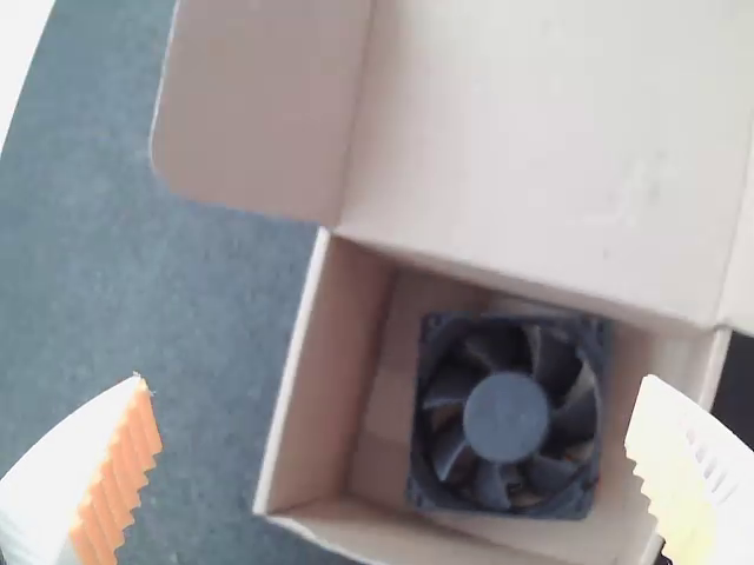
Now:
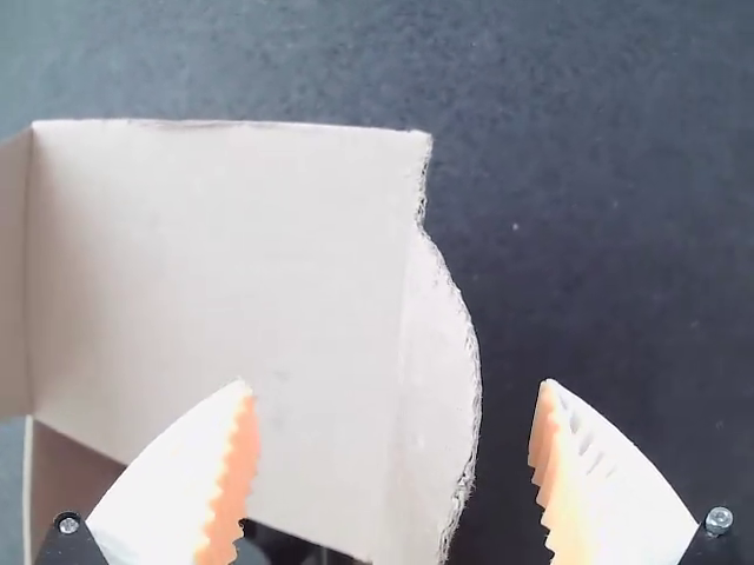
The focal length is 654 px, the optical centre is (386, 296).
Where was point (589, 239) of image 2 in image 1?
out of view
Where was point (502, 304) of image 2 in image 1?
hidden
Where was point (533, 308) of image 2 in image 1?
hidden
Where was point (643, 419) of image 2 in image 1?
out of view
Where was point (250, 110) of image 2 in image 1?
hidden
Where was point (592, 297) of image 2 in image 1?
out of view
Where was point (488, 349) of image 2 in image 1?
hidden
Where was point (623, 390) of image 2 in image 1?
out of view
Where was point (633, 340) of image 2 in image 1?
out of view
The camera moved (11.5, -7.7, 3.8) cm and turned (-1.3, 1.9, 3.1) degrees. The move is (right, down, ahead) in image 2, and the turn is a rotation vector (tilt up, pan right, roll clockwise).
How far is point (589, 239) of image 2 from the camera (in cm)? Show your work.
In image 1: out of view, so can't triangulate
Depth by eye ~ 26.6 cm
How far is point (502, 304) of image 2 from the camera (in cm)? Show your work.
In image 1: hidden, so can't triangulate
Depth by eye ~ 27.5 cm
